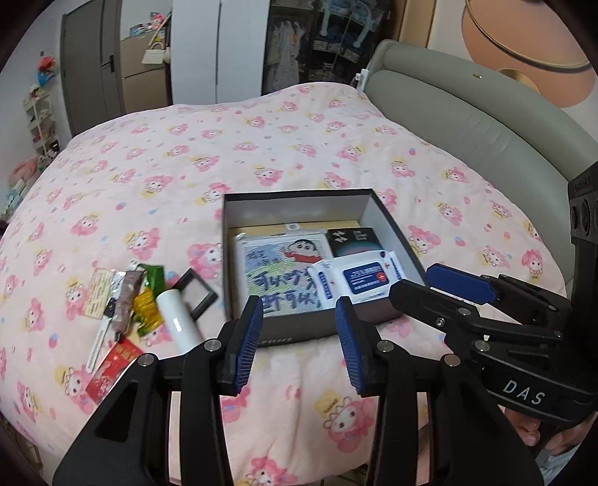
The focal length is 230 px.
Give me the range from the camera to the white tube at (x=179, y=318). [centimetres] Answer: Roughly 28.8 centimetres from the viewpoint.
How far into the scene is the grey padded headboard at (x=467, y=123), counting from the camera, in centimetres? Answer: Approximately 61.7 centimetres.
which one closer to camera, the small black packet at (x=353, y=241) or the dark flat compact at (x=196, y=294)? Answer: The dark flat compact is closer to the camera.
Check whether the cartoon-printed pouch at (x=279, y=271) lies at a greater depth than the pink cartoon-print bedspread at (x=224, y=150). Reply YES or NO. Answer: NO
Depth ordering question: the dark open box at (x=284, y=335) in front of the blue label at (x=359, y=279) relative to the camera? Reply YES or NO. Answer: YES
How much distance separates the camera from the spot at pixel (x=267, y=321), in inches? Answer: Maybe 9.8 inches.
